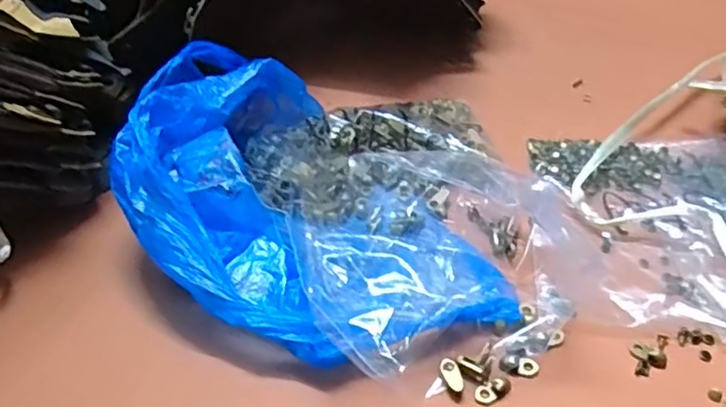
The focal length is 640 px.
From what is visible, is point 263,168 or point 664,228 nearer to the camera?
point 664,228

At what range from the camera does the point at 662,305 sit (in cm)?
33.7

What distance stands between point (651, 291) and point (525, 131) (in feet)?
0.492

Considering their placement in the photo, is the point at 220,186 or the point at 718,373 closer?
the point at 718,373

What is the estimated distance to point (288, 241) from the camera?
357mm

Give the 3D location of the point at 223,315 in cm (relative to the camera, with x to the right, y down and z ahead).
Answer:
(-6.9, 5.5, 31.3)

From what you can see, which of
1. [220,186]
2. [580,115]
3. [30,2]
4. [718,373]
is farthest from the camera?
[580,115]

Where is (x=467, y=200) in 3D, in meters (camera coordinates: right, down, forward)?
(0.065, -0.002, 0.395)

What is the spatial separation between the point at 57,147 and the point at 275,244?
0.529ft

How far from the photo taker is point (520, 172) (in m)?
0.414

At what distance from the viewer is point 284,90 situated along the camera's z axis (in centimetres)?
44.3

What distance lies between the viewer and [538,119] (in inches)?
18.11

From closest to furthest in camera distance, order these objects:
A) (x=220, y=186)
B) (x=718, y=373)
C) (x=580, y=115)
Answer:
(x=718, y=373) → (x=220, y=186) → (x=580, y=115)

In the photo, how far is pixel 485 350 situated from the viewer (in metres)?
0.314

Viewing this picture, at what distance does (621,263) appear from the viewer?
1.179 feet

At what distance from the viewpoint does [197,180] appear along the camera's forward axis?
1.173 ft

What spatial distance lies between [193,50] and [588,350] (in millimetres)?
291

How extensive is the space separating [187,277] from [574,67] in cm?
35.2

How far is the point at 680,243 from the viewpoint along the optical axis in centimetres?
36.7

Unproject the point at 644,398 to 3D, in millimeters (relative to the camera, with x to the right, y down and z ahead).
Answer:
(133, 92, 301)

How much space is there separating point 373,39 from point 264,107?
195 millimetres

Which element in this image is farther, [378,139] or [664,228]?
[378,139]

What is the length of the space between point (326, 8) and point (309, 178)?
0.741 ft
